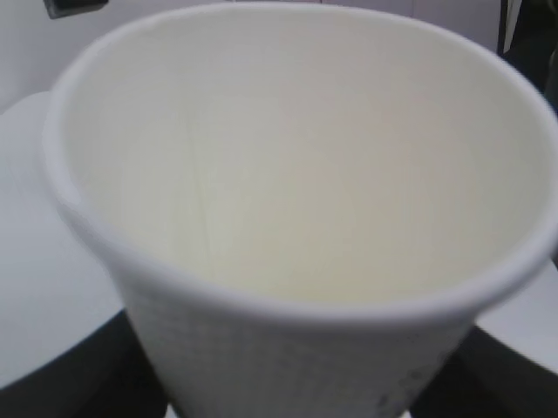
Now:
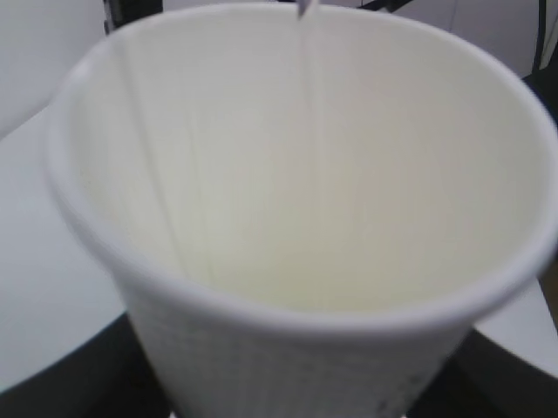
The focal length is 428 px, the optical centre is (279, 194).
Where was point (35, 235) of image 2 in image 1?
out of view
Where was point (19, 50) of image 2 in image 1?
out of view
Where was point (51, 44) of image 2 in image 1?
out of view
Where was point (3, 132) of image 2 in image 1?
out of view
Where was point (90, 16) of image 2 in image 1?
[35, 23]
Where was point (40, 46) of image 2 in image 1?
out of view
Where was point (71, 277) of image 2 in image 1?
[19, 289]
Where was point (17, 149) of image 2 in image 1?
out of view
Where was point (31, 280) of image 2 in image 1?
out of view
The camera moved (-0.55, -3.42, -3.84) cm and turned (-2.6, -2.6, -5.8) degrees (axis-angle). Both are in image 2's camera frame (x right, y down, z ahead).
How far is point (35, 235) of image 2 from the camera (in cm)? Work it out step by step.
Same point in image 1: out of view, so can't triangulate
Depth ≈ 40.9 cm
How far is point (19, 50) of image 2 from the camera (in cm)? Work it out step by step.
Same point in image 1: out of view, so can't triangulate
Depth ≈ 55.0 cm
